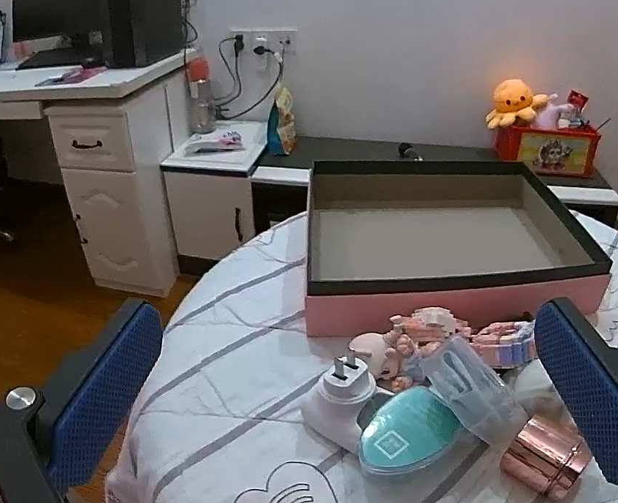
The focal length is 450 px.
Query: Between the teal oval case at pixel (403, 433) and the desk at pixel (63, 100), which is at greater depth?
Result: The desk lies farther out.
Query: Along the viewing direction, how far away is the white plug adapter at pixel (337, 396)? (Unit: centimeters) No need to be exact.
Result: About 28 centimeters from the camera.
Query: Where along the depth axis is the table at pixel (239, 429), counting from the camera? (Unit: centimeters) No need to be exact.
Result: Looks like 30 centimeters.
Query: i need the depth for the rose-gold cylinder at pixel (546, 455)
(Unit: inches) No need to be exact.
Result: 9 inches, roughly.
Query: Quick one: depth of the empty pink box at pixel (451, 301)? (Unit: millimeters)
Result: It's roughly 360 millimeters from the lens.
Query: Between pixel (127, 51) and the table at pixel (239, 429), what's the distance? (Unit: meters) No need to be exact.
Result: About 1.27 meters.
